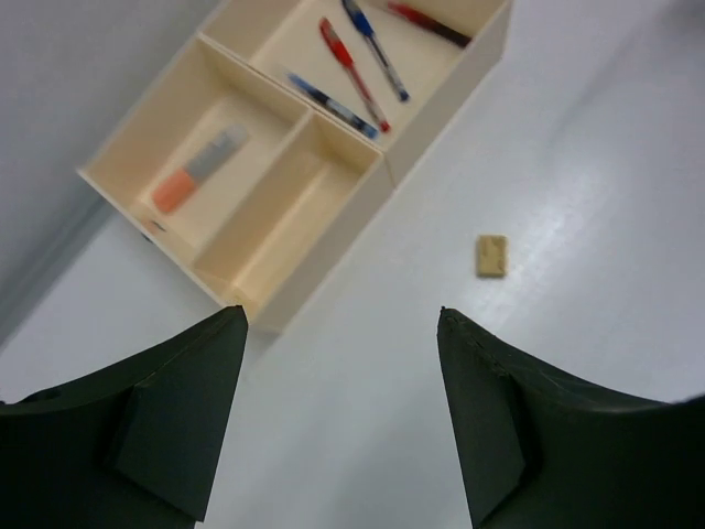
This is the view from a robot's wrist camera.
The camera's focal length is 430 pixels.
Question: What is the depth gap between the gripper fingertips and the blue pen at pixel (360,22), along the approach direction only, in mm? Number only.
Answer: 386

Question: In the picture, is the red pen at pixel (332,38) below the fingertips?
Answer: no

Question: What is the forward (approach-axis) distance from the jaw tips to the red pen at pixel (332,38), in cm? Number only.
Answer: 37.8

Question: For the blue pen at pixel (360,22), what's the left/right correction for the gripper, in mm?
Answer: right by 14

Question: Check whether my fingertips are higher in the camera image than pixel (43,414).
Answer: yes

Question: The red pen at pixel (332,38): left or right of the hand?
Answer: left

